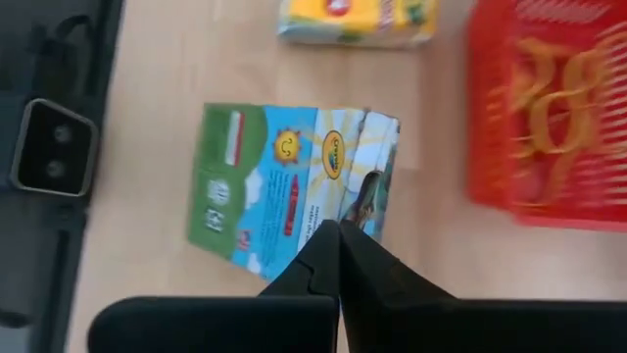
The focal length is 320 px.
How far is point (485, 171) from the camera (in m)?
0.175
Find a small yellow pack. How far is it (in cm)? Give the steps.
Position in the image: (388, 24)
Edges: (279, 24), (435, 24)
Apparent span = 435 - 279 = 156 px
Physical span ~ 9.2 cm
Depth = focal length * physical span / apparent span = 320 * 9.2 / 156 = 18.9 cm
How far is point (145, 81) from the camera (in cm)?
19.8
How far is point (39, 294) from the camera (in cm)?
17.8
